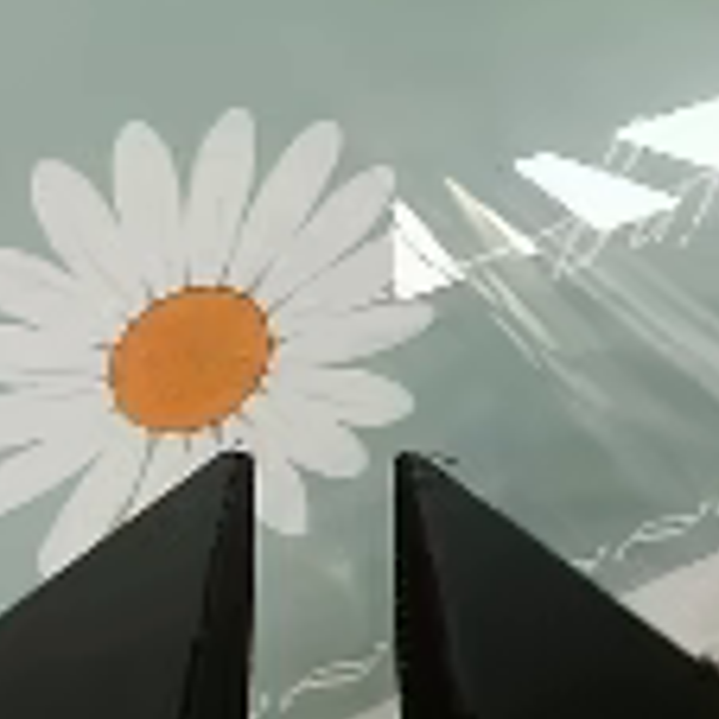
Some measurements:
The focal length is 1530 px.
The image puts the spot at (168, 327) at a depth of 332 millimetres.
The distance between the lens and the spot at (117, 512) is 352 millimetres.
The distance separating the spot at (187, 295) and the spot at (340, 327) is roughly 41 millimetres.
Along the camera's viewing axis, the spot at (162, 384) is 339 millimetres out.
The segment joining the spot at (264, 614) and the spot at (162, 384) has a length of 79 millimetres.
